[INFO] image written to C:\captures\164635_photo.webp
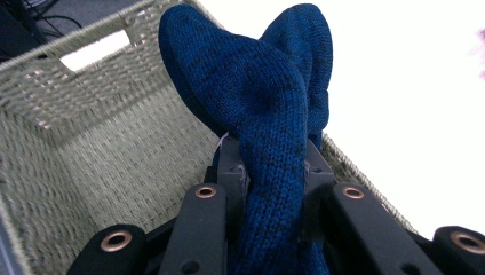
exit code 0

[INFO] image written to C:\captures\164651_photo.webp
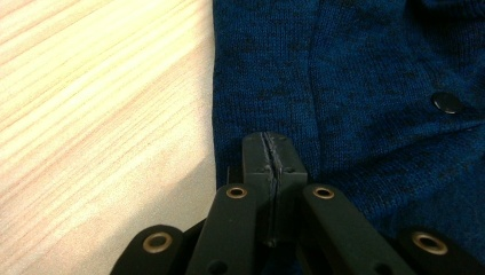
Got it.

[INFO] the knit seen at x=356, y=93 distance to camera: 0.116 metres
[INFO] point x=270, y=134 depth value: 0.095 metres
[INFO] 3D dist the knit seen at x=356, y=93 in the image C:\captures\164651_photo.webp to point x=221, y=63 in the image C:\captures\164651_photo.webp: 0.065 metres
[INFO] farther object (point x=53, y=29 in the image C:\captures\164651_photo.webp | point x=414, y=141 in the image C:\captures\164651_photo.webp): point x=53, y=29 in the image C:\captures\164651_photo.webp
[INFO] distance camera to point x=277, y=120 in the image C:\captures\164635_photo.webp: 0.087 metres
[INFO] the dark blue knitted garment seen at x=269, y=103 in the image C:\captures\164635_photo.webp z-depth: 0.092 metres
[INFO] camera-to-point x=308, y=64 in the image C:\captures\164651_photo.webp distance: 0.116 metres
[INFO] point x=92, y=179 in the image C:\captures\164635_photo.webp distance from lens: 0.324 metres
